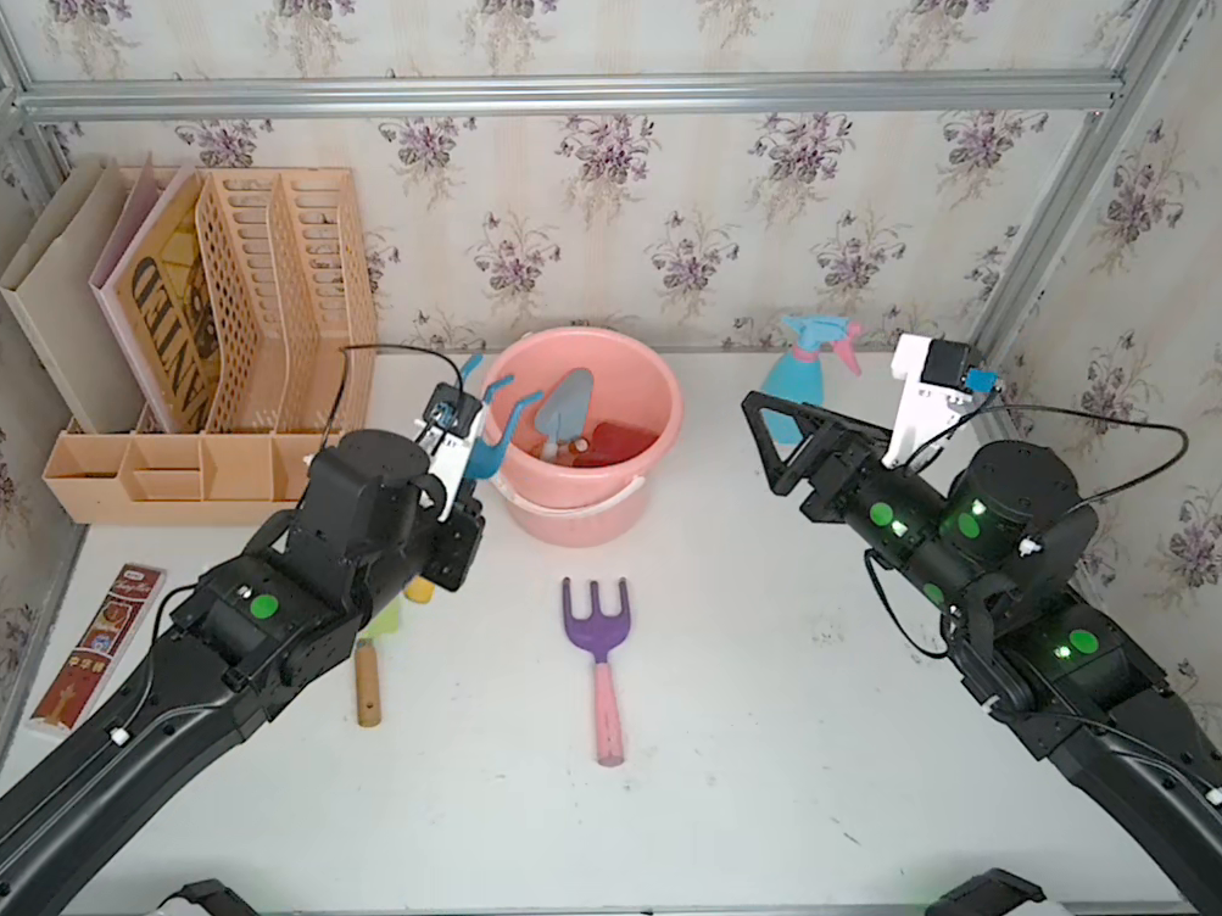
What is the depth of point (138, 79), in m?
0.97
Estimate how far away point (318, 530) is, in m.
0.53
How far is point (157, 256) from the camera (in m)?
0.95
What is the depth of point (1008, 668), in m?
0.51
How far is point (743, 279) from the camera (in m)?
1.20
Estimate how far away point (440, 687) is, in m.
0.92
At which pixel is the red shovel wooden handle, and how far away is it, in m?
(609, 442), 0.996 m
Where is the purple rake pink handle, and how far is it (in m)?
(601, 630), 0.954 m
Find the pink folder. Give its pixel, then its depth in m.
(146, 204), 0.950 m
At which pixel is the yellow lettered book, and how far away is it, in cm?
(167, 300), 97.1 cm
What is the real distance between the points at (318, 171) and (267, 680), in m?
0.72
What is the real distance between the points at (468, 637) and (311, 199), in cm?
55.8
